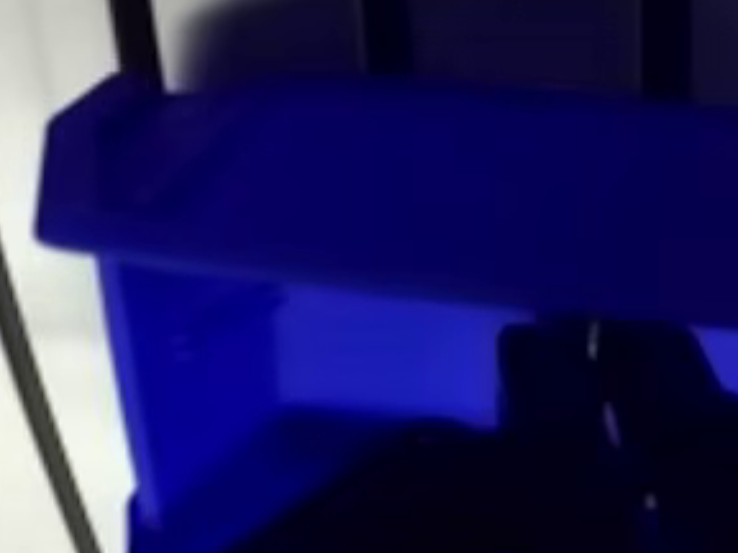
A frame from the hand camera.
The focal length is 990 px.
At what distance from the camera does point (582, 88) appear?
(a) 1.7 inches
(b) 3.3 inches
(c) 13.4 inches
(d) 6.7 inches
d
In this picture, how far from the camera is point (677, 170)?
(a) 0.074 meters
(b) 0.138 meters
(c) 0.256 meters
b
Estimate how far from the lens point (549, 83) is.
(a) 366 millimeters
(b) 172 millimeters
b
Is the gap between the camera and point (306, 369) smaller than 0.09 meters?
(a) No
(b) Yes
a
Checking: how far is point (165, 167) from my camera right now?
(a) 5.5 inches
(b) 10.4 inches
a
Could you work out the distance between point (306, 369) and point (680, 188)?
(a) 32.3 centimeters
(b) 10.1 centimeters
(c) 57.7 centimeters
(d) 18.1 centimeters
b
